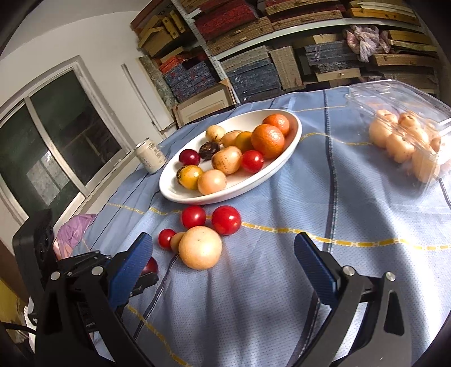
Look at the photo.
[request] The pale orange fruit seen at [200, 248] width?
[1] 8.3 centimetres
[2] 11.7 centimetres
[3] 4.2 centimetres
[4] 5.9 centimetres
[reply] 3
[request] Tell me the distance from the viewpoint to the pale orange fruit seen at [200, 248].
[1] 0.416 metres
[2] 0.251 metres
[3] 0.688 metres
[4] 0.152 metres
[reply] 4
